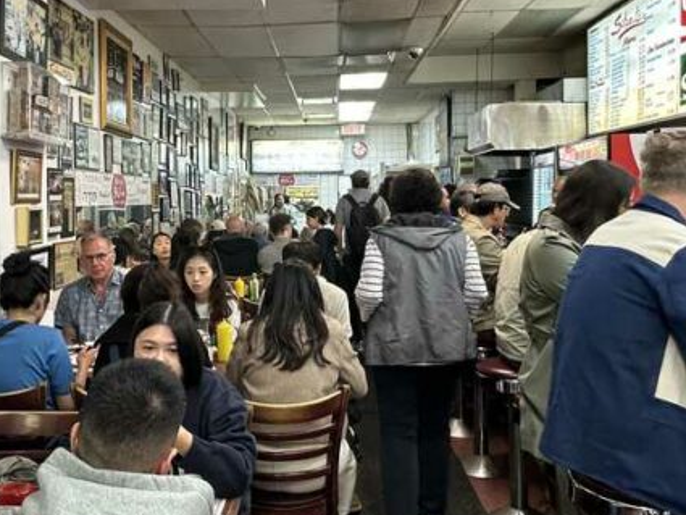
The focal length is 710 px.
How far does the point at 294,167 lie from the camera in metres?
17.3

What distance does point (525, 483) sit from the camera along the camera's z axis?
3659 mm

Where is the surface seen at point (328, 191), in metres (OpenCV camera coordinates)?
(-0.47, -1.75, 18.27)

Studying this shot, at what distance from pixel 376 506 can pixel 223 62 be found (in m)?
5.39

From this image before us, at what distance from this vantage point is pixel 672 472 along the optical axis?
6.22 ft

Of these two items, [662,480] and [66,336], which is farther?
[66,336]

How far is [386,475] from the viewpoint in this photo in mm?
3267

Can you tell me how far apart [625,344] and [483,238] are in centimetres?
322

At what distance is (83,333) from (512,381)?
2176 mm

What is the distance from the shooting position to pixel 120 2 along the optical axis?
4.75 m

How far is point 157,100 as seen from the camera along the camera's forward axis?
662cm

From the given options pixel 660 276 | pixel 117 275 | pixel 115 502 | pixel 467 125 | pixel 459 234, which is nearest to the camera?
pixel 115 502

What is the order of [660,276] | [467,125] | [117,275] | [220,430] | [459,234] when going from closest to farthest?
1. [660,276]
2. [220,430]
3. [459,234]
4. [117,275]
5. [467,125]

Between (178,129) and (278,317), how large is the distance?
5365 millimetres

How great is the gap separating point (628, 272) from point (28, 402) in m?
1.96

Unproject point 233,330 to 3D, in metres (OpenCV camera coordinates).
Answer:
(-0.58, 0.36, 3.58)

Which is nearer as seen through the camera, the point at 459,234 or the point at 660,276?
the point at 660,276

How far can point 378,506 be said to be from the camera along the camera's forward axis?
12.2ft

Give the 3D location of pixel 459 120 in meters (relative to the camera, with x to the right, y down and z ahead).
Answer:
(1.71, -2.13, 10.97)

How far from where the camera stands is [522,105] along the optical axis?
761 cm

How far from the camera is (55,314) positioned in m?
3.77

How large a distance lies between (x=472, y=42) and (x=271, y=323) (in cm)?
601

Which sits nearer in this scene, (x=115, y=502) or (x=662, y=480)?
(x=115, y=502)
